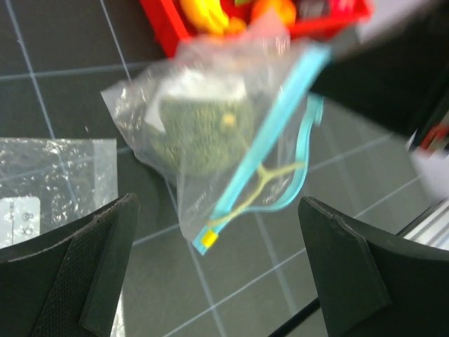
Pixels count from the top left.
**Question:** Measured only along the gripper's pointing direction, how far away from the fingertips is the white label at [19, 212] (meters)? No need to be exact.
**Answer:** 0.06 meters

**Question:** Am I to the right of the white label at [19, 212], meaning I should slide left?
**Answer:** yes

